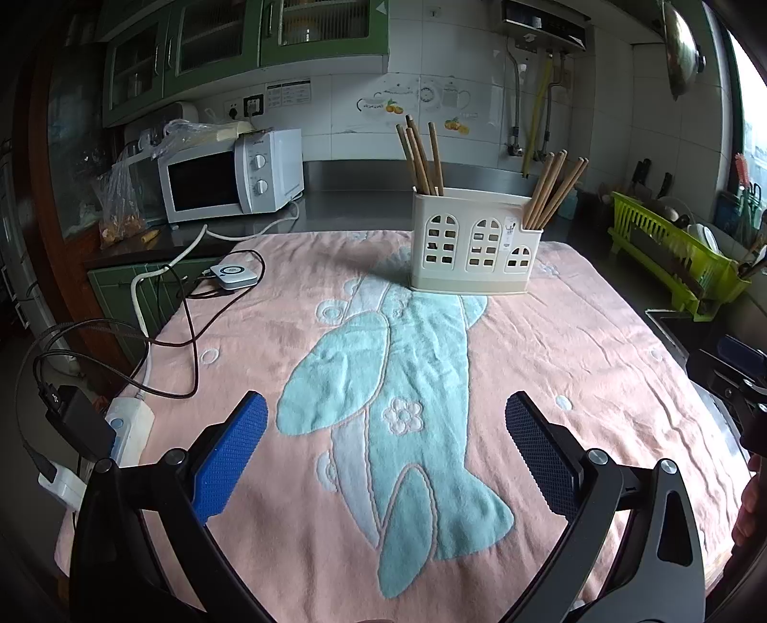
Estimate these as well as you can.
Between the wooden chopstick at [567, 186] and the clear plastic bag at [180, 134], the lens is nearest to the wooden chopstick.
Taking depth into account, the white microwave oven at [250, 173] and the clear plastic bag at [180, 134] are 0.32 m apart.
